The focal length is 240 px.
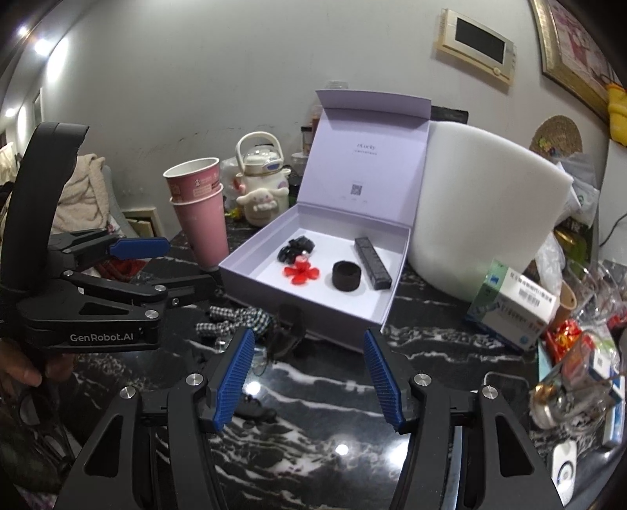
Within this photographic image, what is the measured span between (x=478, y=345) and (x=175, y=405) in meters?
0.342

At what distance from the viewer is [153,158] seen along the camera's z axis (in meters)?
0.739

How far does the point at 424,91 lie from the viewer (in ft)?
1.462

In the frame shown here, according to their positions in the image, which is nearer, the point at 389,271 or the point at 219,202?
the point at 219,202

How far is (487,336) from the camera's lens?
266 millimetres

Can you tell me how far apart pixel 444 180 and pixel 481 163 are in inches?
3.05

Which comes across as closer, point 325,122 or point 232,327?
point 232,327

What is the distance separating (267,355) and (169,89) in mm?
891

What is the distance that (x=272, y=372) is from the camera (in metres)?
0.250

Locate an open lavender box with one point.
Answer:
[392, 282]

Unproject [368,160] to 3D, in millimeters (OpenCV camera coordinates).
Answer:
(110, -196, 402)

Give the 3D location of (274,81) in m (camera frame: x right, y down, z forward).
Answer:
(-0.094, -0.516, 0.517)

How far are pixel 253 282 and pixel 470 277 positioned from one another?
304 mm

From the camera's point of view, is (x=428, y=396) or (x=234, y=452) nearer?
(x=428, y=396)

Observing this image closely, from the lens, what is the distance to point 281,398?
0.224 m

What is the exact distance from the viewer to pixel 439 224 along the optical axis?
318 millimetres

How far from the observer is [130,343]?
0.087 meters

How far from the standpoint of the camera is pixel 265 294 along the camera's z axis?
11.49 inches
